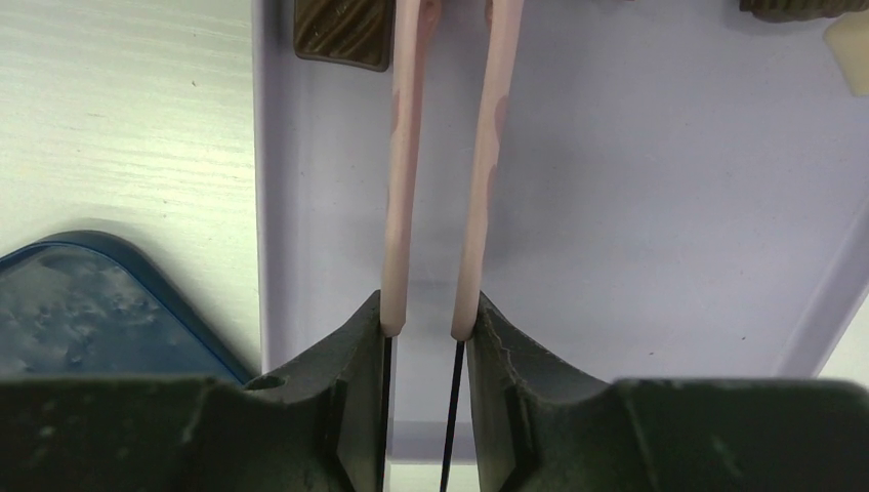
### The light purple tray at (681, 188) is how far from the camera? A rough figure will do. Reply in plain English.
Approximately 15 cm.

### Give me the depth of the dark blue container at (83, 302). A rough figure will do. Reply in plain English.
Roughly 15 cm.

